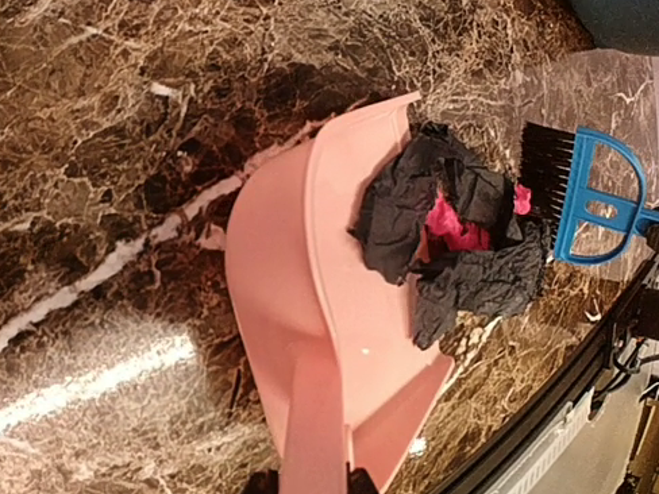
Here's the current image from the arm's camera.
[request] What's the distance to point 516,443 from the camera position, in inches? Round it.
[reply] 13 inches.
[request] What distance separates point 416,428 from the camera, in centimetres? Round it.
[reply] 20 centimetres.
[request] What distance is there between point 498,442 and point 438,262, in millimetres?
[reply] 199 millimetres.
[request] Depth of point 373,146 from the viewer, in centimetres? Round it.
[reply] 19 centimetres.
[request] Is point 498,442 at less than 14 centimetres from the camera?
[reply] No.
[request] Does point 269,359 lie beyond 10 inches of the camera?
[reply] No.
